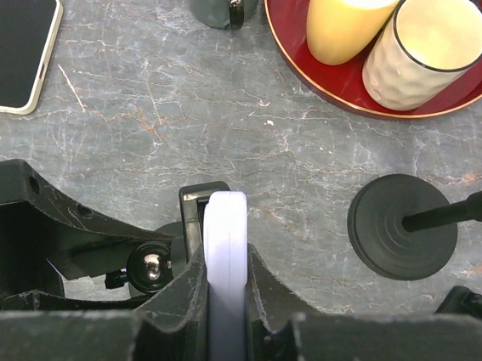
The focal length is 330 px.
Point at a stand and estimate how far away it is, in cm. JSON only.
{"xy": [401, 220], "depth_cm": 33.5}
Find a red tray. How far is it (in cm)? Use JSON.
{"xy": [339, 84], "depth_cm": 38.0}
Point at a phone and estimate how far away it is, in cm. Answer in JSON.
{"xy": [10, 67], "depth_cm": 37.1}
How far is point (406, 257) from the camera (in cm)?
33.0
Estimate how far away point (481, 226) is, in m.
0.35
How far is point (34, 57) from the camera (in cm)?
37.4
